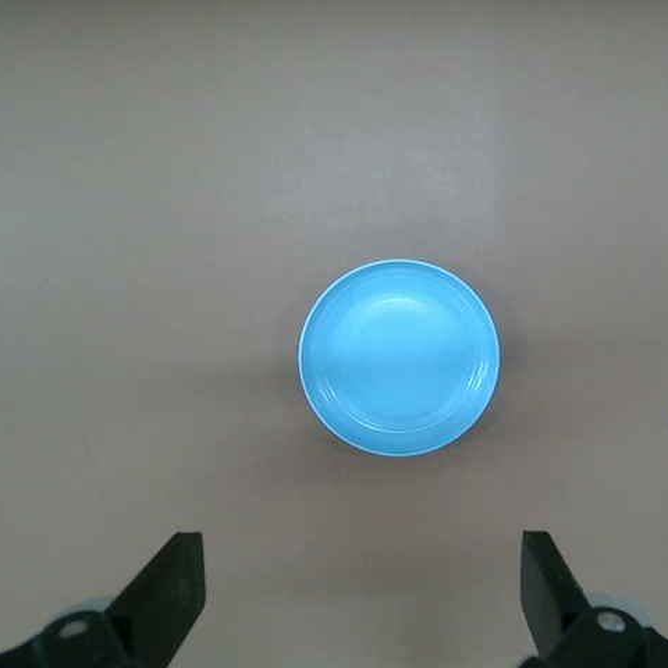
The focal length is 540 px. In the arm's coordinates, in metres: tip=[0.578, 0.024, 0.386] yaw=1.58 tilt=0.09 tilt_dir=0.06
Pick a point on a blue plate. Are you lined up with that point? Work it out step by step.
Blue plate: pixel (398, 354)
Spot straight below the gripper: (386, 332)
Gap right in the picture ≈ 0.012 m
Gap up in the picture ≈ -0.022 m
Picture right, in the arm's axes = (cos(yaw), sin(yaw)) = (cos(1.58), sin(1.58)) = (-0.009, 1.000)
Picture up, in the arm's axes = (-sin(yaw), cos(yaw)) = (-1.000, -0.009)
Move = gap right × picture right + gap up × picture up = 0.012 × (-0.009, 1.000) + (-0.022) × (-1.000, -0.009) = (0.022, 0.012) m
Goal = tip + move = (0.578, 0.024) + (0.022, 0.012) = (0.600, 0.036) m
Length of the move = √(0.022² + 0.012²) = 0.025 m
Lined up (within 0.02 m)? 0.025 ≥ 0.02, so no
